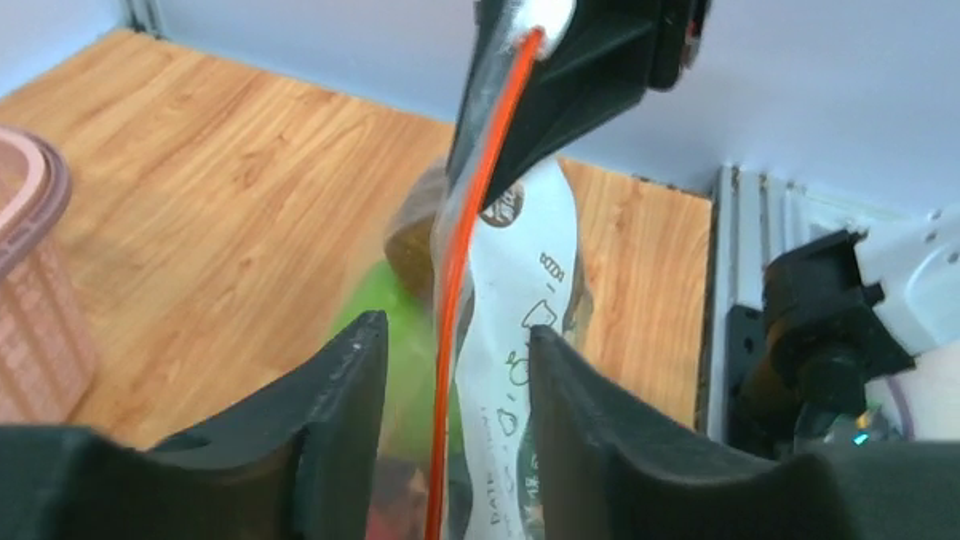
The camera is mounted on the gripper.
Give the distance from the end effector fingertips to the white handwritten label. About 53mm straight-line.
In which lateral direction, left or right, does the orange zip strip sit relative to the gripper? Right for the orange zip strip.
Is the orange zip strip still farther away than 98mm along the line the tool tip is pointing? Answer yes or no. no
